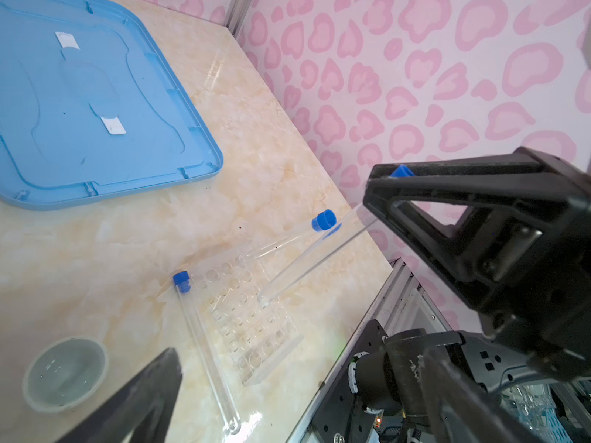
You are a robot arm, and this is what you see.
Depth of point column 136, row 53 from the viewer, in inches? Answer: 15.8 inches from the camera.
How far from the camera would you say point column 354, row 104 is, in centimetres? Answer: It's roughly 57.0 centimetres from the lens.
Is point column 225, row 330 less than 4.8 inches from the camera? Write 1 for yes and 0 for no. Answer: 0
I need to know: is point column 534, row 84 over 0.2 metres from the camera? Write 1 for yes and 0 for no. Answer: 1
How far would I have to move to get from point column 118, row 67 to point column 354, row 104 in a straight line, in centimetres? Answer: They're about 44.7 centimetres apart.
